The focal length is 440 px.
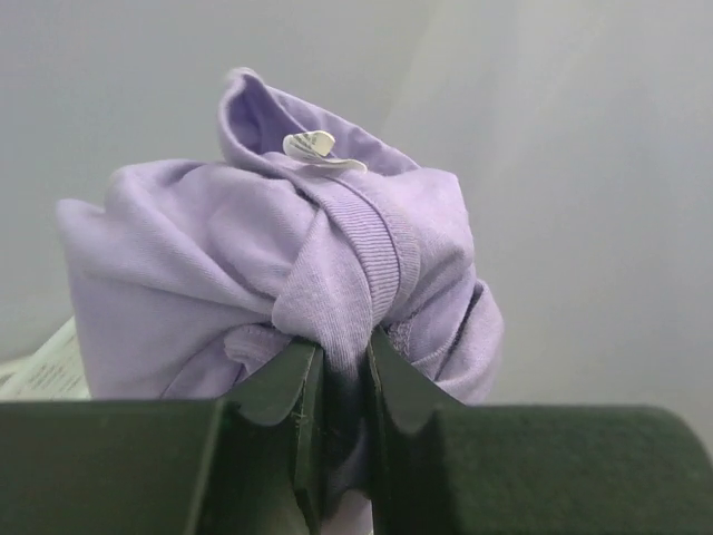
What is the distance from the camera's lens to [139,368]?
0.152 metres

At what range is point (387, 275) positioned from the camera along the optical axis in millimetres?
124

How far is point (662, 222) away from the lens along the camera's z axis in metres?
0.520

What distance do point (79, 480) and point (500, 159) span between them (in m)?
0.563

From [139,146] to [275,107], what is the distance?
470mm

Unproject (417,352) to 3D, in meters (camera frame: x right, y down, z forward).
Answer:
(0.024, 0.028, 0.149)

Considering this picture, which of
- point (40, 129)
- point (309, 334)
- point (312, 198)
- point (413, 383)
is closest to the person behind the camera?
point (413, 383)

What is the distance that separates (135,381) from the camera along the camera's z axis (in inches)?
6.10

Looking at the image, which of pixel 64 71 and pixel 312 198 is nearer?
pixel 312 198

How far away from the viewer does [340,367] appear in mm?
112

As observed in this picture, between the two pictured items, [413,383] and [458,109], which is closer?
[413,383]

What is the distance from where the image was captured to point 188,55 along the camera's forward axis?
51.5 centimetres

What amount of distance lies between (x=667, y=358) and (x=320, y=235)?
67.2cm

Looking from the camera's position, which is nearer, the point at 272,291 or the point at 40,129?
the point at 272,291

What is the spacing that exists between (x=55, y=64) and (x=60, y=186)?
146mm

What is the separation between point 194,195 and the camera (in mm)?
153

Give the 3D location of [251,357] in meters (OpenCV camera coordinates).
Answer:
(-0.030, 0.026, 0.135)

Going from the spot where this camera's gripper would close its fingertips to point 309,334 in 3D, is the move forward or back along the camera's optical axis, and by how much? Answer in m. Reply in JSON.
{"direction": "back", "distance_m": 0.034}

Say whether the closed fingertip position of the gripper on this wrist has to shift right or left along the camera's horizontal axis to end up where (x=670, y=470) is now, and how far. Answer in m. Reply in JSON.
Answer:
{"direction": "right", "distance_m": 0.024}

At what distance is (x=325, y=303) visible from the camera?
112 mm

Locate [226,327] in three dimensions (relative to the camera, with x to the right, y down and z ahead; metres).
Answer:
(-0.038, 0.018, 0.138)

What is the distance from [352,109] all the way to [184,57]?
210 mm

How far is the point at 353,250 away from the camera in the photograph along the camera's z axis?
123 millimetres

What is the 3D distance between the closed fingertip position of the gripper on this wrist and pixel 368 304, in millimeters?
34

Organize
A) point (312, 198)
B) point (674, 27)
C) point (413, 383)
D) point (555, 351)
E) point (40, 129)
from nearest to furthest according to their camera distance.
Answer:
point (413, 383) → point (312, 198) → point (674, 27) → point (40, 129) → point (555, 351)

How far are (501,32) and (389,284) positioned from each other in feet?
1.487

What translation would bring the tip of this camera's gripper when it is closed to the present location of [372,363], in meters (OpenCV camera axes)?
(0.007, 0.003, -0.049)
